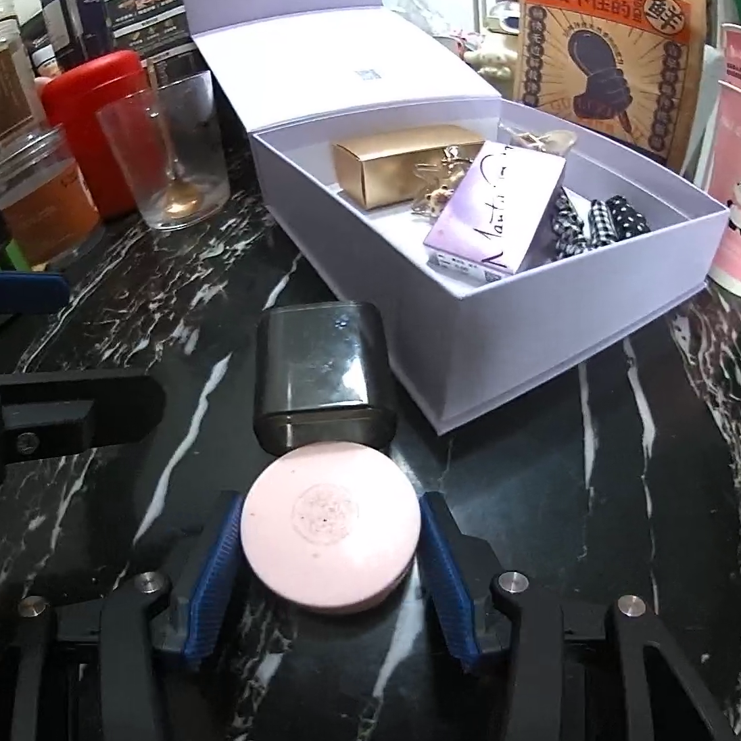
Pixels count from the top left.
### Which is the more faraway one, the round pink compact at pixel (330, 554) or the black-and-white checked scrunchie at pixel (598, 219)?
It would be the black-and-white checked scrunchie.

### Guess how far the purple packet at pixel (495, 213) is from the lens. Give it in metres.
Depth: 0.182m.

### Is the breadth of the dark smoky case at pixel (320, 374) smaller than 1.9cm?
Nope

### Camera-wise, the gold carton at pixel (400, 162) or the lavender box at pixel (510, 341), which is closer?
That's the lavender box.

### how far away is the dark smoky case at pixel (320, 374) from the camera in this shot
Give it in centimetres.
12.2cm from the camera.

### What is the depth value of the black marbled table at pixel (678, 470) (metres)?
The depth is 0.118m.

